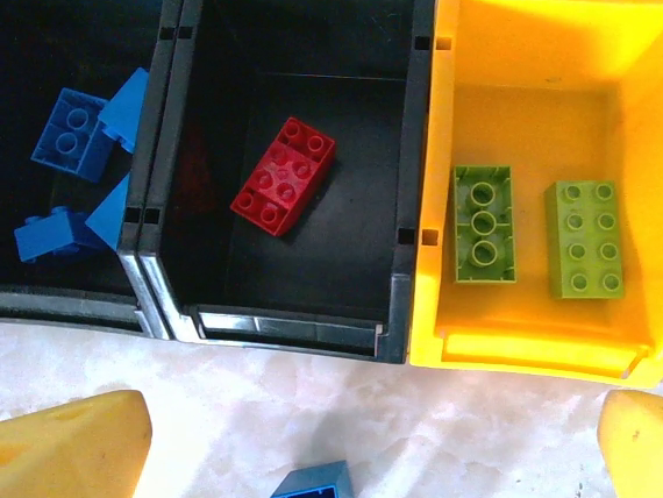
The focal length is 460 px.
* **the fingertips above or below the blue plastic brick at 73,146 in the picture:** Below
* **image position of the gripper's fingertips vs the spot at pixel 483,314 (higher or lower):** Lower
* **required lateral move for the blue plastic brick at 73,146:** Left
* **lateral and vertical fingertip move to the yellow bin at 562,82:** Right by 112 millimeters, up by 40 millimeters
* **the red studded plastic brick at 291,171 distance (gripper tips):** 188 millimeters
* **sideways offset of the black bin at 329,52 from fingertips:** Left by 24 millimeters
